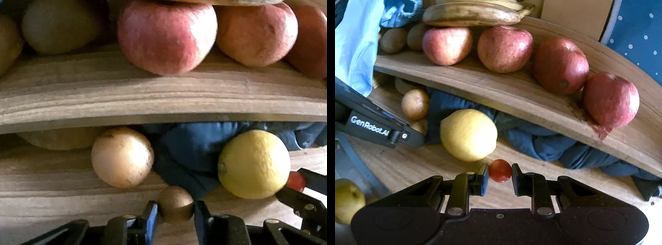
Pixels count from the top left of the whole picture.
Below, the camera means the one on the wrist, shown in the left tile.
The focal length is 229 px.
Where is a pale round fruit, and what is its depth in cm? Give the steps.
Pixel: (122, 156)
Endpoints: (93, 146), (151, 169)
Apparent span = √((151 − 93)² + (169 − 146)²) = 62 px
Real span ≈ 4.5 cm
Depth = focal length × real span ÷ apparent span = 229 × 4.5 ÷ 62 = 16.6 cm
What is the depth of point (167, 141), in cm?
16.3
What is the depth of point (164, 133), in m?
0.161
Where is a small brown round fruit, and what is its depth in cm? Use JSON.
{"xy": [175, 208], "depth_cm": 13.6}
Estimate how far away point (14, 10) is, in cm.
10.6
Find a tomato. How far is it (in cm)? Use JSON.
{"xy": [295, 181], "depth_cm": 18.5}
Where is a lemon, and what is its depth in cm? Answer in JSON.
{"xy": [254, 163], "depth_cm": 15.4}
